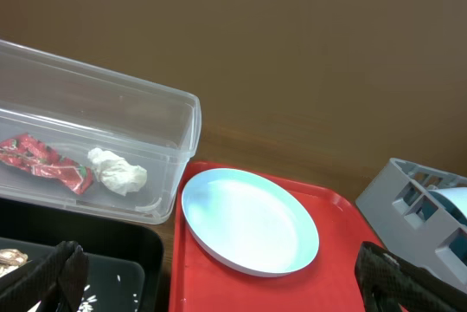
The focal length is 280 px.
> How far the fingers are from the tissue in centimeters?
It measures 23.0 centimeters.
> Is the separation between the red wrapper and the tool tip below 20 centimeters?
Nope.
